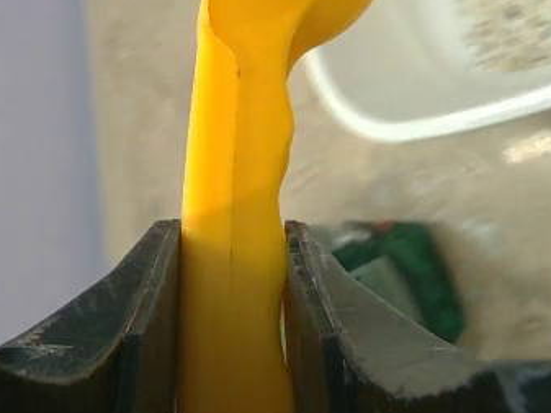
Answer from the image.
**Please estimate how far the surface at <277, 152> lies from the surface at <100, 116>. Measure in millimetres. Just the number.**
715

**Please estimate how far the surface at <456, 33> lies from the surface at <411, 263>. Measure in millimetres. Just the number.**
124

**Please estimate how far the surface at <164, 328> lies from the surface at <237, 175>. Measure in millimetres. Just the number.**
38

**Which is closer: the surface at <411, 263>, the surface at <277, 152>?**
surface at <277, 152>

